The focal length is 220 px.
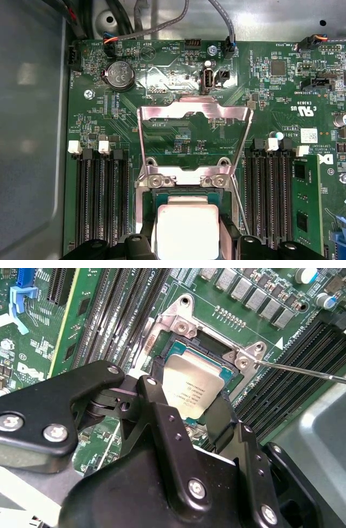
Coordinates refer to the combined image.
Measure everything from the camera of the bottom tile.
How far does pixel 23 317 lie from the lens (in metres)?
0.136

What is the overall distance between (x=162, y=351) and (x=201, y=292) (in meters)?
0.042

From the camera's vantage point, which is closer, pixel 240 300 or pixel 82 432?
pixel 240 300

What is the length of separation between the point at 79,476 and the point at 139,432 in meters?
0.034

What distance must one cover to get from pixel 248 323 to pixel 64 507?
130 millimetres

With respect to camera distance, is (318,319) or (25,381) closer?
(318,319)

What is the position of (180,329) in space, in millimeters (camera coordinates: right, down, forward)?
(5, -41, 131)

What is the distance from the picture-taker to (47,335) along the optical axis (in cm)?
14.1

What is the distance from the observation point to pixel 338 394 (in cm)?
15.0

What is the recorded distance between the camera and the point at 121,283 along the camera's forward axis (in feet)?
0.398

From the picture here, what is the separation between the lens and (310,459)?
145 mm

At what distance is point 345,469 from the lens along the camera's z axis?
0.124m

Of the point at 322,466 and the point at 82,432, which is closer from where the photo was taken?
the point at 322,466

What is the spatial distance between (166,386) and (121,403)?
0.150ft

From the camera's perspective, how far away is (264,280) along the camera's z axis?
4.62 inches

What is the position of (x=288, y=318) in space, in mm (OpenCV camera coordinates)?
(68, -45, 124)

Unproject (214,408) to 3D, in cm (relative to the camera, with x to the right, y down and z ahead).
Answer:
(2.9, 0.8, 15.0)

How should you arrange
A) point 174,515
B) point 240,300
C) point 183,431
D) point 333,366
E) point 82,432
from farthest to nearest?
1. point 82,432
2. point 333,366
3. point 240,300
4. point 183,431
5. point 174,515

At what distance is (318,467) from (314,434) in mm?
24

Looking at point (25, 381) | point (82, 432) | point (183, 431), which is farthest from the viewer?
point (82, 432)

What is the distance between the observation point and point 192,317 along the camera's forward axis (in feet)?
0.422

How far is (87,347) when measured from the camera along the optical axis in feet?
0.460

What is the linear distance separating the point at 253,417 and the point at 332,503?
70 millimetres
